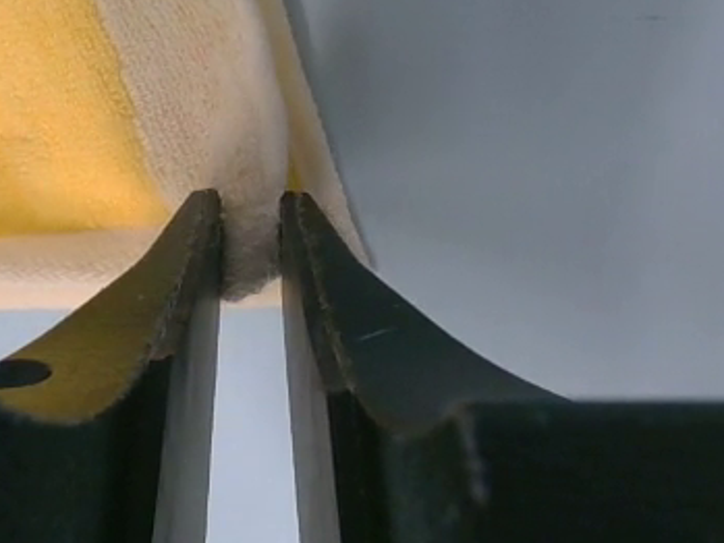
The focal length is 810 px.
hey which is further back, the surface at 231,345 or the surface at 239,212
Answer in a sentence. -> In terms of distance to the camera, between the surface at 231,345 and the surface at 239,212 the larger belongs to the surface at 231,345.
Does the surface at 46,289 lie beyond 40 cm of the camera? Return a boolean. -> false
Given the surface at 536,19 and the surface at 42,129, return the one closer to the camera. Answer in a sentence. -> In the depth comparison of the surface at 536,19 and the surface at 42,129, the closer one is the surface at 536,19.
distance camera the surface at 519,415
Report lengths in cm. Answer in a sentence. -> In camera coordinates, the surface at 519,415 has a depth of 3.5 cm.
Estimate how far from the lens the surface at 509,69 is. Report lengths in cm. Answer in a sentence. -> Seen from the camera, the surface at 509,69 lies at a depth of 13.8 cm.
